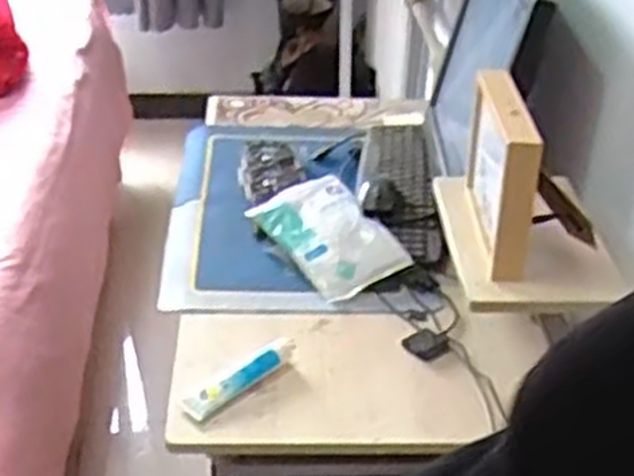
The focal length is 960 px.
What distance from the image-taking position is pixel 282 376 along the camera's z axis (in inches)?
48.38

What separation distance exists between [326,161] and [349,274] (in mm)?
443

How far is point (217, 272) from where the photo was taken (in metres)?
1.489

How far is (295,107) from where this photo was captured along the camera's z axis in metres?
1.981

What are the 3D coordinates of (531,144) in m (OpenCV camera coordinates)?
(0.227, -0.100, 1.020)

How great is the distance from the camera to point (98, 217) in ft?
7.724

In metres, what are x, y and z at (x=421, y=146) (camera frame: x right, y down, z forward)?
(0.190, -0.166, 1.753)

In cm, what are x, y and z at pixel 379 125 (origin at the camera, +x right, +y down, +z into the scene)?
(12.3, -21.9, 187.8)

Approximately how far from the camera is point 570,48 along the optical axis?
141.7 cm

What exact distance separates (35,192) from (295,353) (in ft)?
2.912

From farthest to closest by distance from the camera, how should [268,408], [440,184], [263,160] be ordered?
1. [263,160]
2. [440,184]
3. [268,408]

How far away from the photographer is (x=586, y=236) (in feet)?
3.661

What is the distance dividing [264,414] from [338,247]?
0.353m

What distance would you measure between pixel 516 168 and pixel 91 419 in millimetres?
1377

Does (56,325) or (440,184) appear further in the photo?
(56,325)

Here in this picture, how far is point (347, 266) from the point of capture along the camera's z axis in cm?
141.8

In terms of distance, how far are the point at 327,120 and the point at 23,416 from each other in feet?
2.647

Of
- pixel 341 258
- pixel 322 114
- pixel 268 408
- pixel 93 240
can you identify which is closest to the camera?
pixel 268 408

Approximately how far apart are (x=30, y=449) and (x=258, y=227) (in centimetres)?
54.0

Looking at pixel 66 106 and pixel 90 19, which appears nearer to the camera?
pixel 66 106

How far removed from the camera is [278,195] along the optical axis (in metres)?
1.541

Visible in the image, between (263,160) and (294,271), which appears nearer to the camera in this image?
(294,271)

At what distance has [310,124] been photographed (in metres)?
1.922
